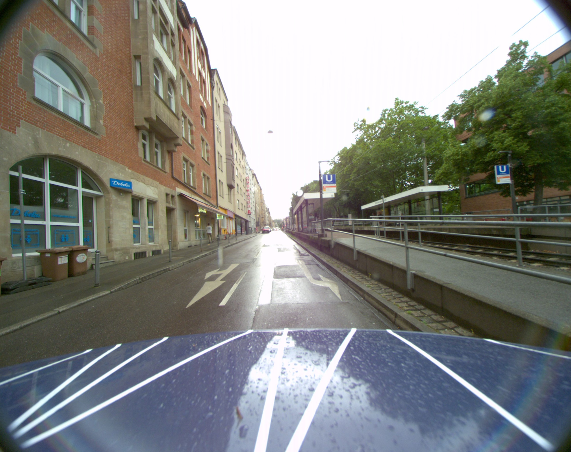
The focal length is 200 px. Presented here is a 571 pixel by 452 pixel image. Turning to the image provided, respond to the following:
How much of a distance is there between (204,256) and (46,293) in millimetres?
6186

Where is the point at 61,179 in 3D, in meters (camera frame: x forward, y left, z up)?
(8.73, 9.80, 2.09)

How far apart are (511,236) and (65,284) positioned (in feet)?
56.4

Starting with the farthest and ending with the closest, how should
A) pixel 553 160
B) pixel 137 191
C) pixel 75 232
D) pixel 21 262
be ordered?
pixel 553 160
pixel 137 191
pixel 75 232
pixel 21 262

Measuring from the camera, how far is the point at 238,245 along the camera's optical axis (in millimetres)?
19329

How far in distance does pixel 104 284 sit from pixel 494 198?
38532 mm

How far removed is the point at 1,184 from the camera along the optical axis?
4.93 metres

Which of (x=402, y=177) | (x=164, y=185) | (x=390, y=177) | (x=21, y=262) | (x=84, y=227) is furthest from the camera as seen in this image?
(x=390, y=177)

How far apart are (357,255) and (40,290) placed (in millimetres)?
8366

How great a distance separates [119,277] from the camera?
6457mm

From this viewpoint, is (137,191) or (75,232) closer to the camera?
(75,232)

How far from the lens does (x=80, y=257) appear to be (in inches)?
243

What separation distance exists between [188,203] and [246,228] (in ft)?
91.1

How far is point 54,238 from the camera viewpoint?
246 inches

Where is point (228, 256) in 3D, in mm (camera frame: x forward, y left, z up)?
(11567, 3368, -1643)

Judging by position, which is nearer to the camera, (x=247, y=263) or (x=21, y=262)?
(x=21, y=262)

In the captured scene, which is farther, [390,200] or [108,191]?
[390,200]

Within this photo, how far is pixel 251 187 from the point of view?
5384 cm

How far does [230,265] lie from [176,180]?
847 centimetres

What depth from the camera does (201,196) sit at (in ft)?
59.2

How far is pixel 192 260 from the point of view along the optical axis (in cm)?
980

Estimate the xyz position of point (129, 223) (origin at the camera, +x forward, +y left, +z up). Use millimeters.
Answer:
(9067, 7117, 212)

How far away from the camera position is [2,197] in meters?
4.91
